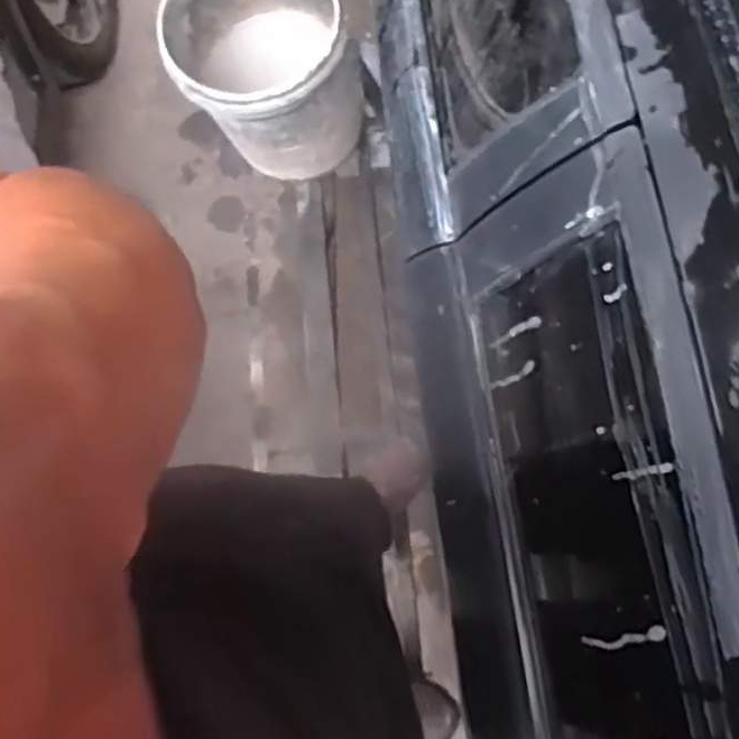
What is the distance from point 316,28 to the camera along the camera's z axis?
1396 millimetres

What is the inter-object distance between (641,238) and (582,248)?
10.1 centimetres

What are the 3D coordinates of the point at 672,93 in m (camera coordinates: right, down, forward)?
(0.235, -0.215, 0.542)

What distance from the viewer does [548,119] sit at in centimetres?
67.7

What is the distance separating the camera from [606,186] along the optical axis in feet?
1.967

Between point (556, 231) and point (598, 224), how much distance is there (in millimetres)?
74

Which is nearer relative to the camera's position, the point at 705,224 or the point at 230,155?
the point at 705,224

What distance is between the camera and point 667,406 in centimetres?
55.1

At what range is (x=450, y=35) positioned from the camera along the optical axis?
0.949m

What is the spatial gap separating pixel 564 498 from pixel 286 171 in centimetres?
81.2

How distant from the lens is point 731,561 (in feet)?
1.648

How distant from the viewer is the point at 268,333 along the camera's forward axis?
2.002 meters

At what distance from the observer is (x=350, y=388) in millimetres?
1941

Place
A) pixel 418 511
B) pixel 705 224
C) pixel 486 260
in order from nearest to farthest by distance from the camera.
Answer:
pixel 705 224, pixel 486 260, pixel 418 511

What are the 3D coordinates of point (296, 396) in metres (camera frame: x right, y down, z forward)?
(-0.165, 0.051, 1.902)

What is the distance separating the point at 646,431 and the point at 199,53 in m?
1.108

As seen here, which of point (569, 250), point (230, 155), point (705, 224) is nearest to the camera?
point (705, 224)

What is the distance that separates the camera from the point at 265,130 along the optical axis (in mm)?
1277

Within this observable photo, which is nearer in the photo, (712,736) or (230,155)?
(712,736)

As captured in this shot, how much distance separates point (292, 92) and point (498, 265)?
564mm

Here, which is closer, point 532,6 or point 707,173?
point 707,173

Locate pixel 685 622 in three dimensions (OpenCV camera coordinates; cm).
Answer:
(23.3, 18.2, 56.0)

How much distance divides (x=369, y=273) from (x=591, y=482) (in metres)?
1.053
